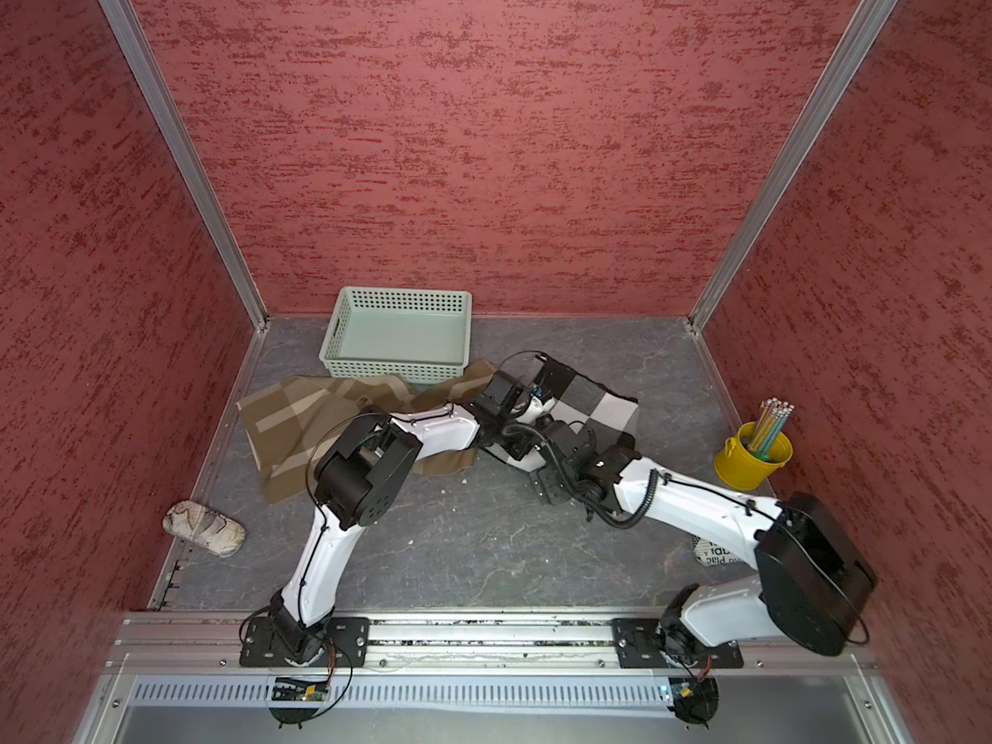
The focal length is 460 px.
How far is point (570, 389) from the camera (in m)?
1.075
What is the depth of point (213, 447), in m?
1.044
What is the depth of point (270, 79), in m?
0.816
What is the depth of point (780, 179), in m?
0.951
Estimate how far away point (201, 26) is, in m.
0.756
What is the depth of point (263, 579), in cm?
82.2
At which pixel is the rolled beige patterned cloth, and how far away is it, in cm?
(220, 534), 83.8 cm
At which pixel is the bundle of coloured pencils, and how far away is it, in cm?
(773, 413), 84.7 cm
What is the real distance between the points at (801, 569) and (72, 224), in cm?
99.3
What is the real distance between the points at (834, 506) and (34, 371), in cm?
127.4
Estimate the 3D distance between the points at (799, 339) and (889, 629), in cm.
50.2
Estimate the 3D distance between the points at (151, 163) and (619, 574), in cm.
113.2
